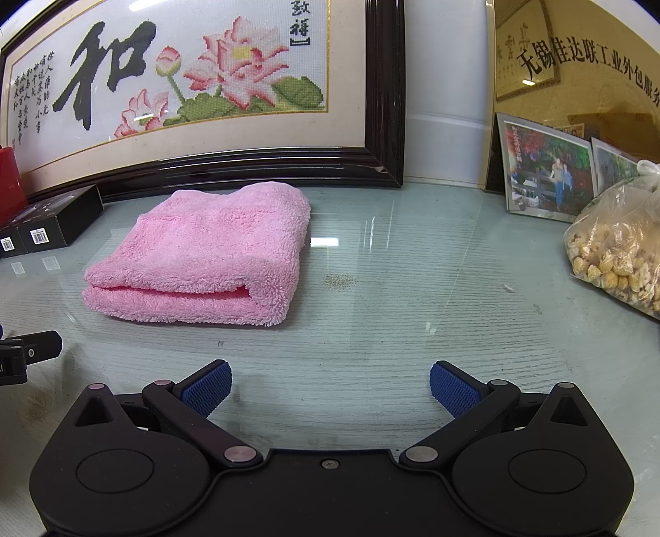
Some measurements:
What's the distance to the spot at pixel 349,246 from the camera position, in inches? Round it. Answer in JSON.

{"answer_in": 10}

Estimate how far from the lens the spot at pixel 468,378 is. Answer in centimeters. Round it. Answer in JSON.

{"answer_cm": 10}

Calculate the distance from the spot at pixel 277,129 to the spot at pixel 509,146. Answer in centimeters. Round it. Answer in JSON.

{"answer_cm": 30}

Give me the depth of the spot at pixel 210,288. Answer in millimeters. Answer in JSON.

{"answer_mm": 172}

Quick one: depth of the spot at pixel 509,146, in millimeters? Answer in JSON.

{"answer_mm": 324}

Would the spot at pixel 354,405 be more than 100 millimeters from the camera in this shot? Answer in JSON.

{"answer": true}

